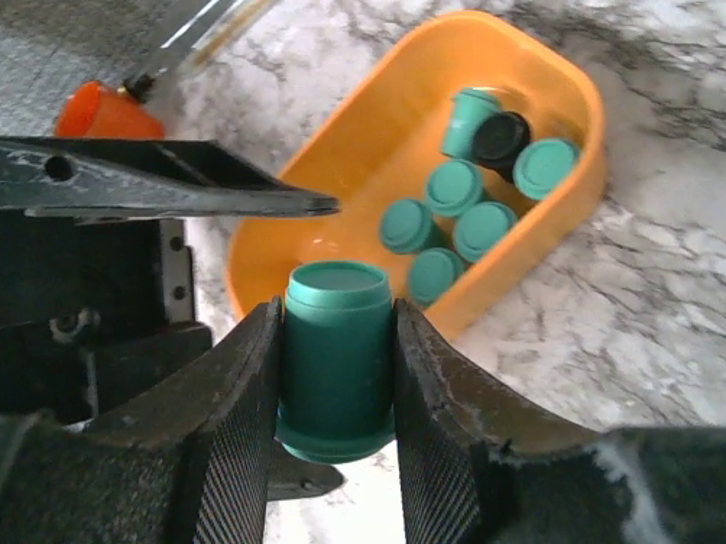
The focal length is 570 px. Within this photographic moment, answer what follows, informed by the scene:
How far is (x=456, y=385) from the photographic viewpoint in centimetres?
9.0

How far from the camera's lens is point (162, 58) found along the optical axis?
614 mm

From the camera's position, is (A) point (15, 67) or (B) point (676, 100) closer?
(B) point (676, 100)

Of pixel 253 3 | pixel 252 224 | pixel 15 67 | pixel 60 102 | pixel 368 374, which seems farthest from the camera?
pixel 60 102

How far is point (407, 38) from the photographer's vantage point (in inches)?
14.14

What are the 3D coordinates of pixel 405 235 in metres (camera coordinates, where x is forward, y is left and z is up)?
(0.340, -0.025, 0.022)

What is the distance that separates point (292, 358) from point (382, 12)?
0.427 meters

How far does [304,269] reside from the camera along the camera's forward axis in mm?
144

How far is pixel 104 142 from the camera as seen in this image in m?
0.186

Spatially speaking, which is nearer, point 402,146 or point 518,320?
point 518,320

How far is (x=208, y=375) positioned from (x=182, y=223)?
0.141 metres

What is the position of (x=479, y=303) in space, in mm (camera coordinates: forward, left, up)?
(320, -65, -17)

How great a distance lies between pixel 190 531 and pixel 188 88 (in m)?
0.636

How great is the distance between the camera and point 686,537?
31 millimetres

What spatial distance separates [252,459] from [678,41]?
0.347 meters

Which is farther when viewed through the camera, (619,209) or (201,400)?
(619,209)

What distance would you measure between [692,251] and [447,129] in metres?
0.158

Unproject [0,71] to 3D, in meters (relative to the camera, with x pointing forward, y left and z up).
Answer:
(0.625, 0.416, 0.230)

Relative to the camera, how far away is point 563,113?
330 millimetres

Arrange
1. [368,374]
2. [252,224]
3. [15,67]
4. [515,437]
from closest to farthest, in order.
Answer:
[515,437] → [368,374] → [252,224] → [15,67]

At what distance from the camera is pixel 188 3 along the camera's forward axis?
1.995 feet

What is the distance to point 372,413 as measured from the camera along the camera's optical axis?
0.133 m
